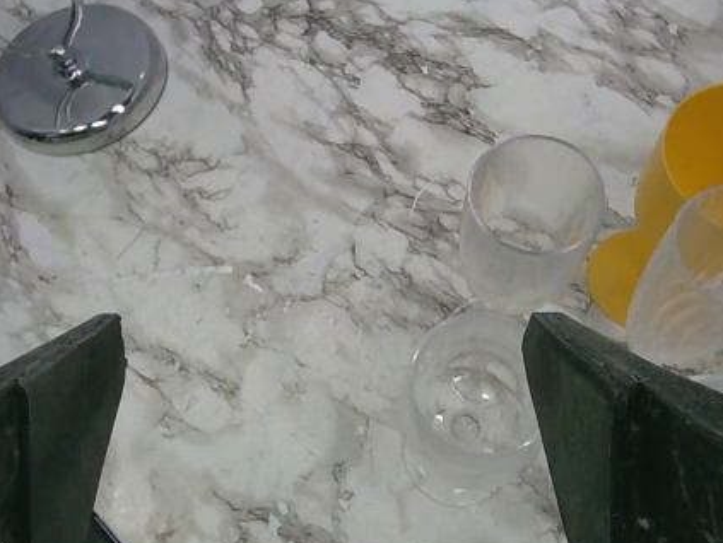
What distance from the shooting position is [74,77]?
0.541 meters

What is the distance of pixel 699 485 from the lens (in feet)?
0.256

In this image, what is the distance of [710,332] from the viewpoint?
26.9cm

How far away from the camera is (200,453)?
43.7cm

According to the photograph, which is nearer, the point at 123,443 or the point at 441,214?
the point at 123,443

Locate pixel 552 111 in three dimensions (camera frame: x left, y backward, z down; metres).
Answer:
(-0.147, -0.514, -0.123)

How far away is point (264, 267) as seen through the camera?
48.3 centimetres

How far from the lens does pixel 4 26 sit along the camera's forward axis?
23.34 inches

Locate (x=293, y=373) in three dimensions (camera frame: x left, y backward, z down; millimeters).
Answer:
(46, -452, 67)

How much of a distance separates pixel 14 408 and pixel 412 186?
41.6 cm

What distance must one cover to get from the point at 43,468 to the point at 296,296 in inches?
14.33

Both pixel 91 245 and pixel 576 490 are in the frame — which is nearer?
pixel 576 490

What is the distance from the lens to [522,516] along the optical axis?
16.08 inches

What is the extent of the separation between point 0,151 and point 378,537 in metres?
0.421

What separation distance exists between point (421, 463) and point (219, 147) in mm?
281

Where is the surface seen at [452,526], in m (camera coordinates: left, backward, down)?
(-0.054, -0.409, 0.153)

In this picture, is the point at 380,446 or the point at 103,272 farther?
the point at 103,272

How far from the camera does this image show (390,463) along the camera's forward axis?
42.6 centimetres

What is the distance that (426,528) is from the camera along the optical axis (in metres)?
0.410

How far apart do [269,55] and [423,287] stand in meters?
0.243

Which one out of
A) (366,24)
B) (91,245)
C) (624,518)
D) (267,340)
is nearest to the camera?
(624,518)

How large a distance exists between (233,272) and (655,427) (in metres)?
0.415

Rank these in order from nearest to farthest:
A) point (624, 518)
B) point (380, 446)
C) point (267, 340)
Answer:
point (624, 518) < point (380, 446) < point (267, 340)
